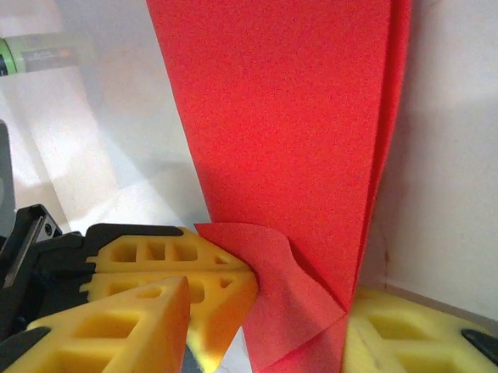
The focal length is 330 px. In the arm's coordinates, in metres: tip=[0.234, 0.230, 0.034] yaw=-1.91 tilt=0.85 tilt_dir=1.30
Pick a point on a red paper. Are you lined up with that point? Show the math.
Red paper: at (263, 247)
Where the gripper would land if lowered vertically: (290, 267)
Offset right in the image ≈ -0.014 m
Offset up in the image ≈ -0.002 m
Image right, in the arm's axes = (cos(yaw), sin(yaw)) = (cos(-1.91), sin(-1.91)) = (-0.333, -0.943)
Image up, in the arm's axes = (-sin(yaw), cos(yaw)) = (0.943, -0.333)
Move = offset right × image right + offset up × image up = -0.014 × (-0.333, -0.943) + (-0.002) × (0.943, -0.333) = (0.003, 0.014) m
New position = tip + move = (0.234, 0.230) + (0.003, 0.014) = (0.237, 0.244) m
Distance to move = √(0.003² + 0.014²) = 0.014 m
Lined up (within 0.02 m)? 0.014 < 0.02, so yes
